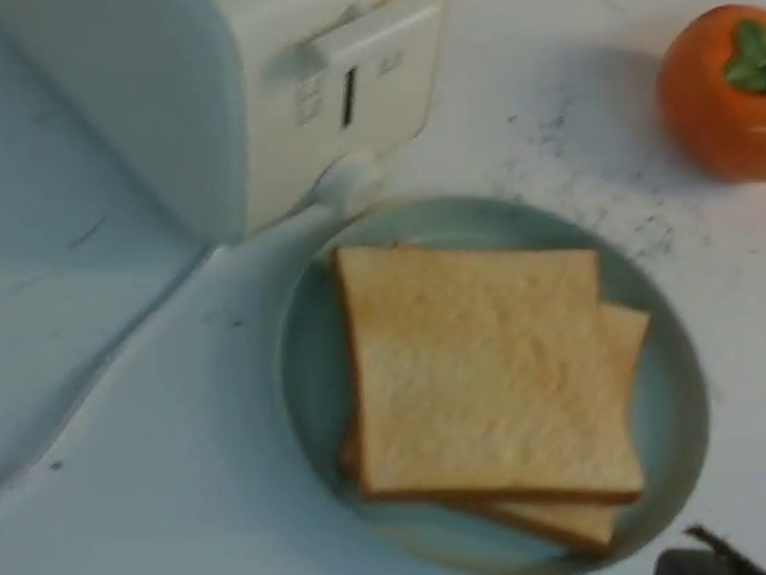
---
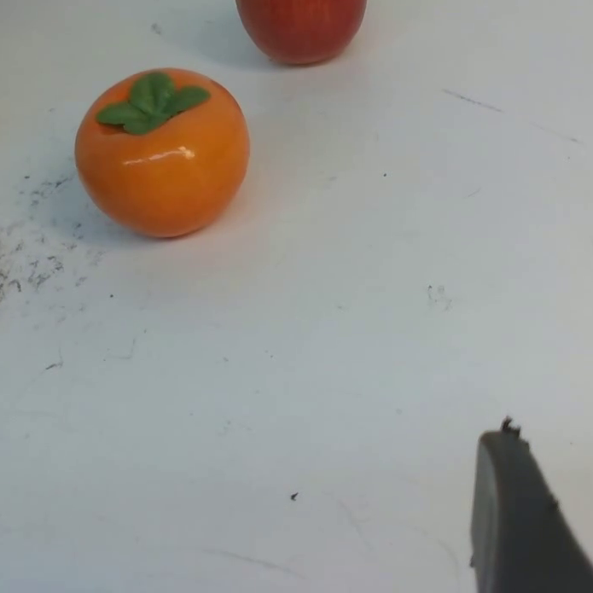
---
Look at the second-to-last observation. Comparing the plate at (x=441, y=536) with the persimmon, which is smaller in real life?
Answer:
persimmon
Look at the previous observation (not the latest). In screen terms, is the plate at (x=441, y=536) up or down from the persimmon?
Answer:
down
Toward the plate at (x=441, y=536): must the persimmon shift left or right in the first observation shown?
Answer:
left
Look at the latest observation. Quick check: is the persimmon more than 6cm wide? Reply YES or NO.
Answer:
YES
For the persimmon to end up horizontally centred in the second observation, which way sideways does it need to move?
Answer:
right
